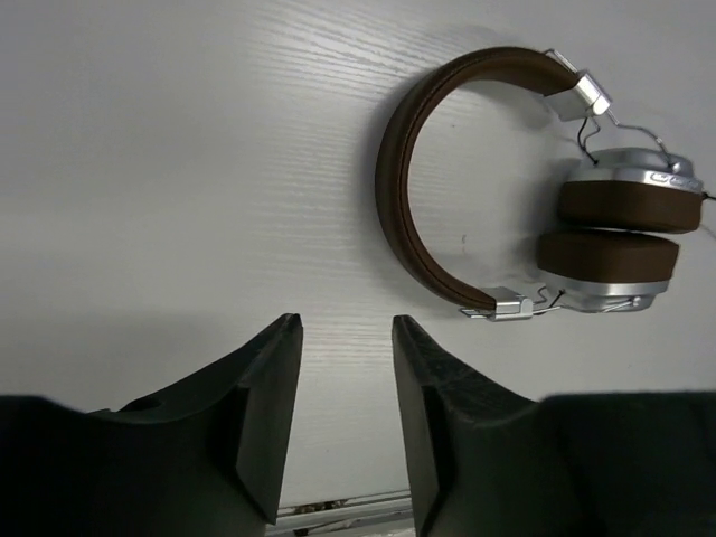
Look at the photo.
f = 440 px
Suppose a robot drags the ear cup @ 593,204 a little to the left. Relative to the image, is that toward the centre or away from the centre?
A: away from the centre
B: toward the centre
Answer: B: toward the centre
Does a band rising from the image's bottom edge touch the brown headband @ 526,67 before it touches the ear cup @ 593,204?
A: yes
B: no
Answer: B: no
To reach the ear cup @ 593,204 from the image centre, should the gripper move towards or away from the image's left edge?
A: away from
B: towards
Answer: A: away from
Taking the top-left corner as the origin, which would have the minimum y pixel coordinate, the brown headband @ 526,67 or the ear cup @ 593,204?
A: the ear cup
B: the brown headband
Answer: B: the brown headband
